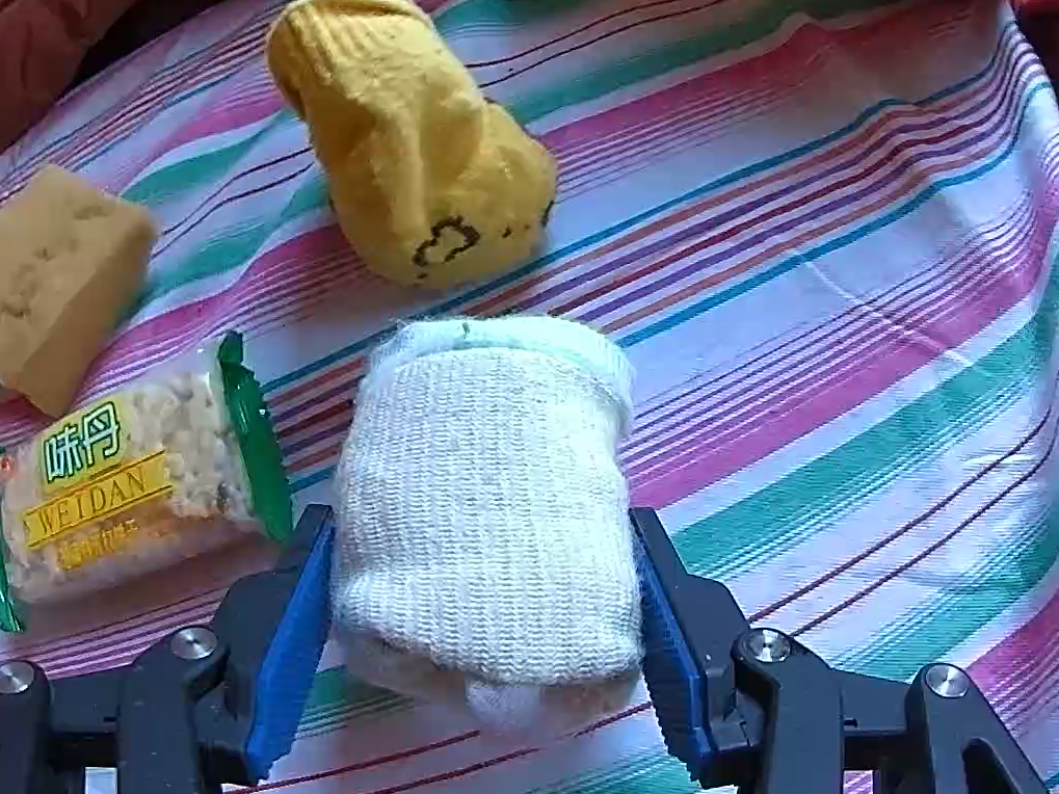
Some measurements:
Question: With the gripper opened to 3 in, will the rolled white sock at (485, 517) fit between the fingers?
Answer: Yes

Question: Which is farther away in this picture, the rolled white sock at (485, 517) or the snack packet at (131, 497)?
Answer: The snack packet

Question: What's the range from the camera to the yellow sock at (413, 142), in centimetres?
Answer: 12.9 cm

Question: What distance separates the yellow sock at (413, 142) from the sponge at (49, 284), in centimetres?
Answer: 12.5 cm

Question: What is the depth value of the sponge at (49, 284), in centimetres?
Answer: 16.4 cm

